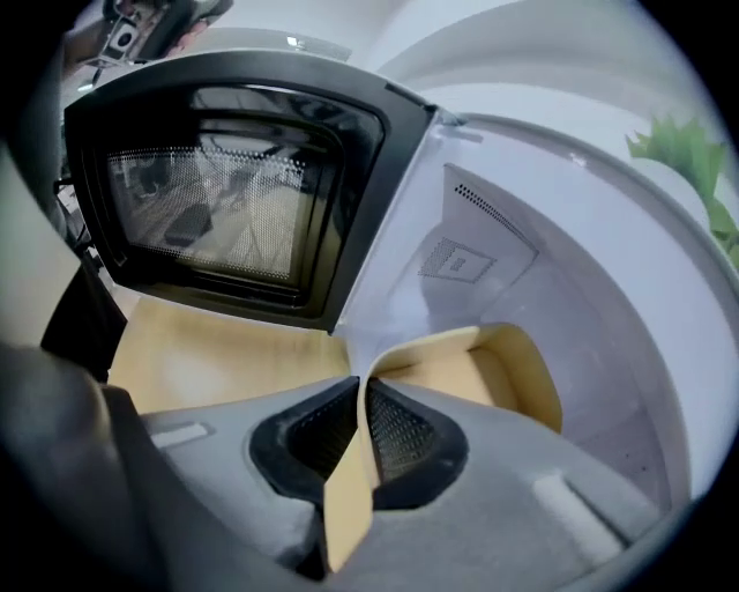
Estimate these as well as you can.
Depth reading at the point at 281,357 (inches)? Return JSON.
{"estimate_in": 8}
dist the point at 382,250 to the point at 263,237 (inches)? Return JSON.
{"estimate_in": 5}
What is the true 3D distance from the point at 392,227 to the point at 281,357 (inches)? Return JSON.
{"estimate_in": 8}
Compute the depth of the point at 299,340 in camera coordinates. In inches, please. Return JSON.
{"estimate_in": 9}
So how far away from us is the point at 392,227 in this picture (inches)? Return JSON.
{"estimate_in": 6}
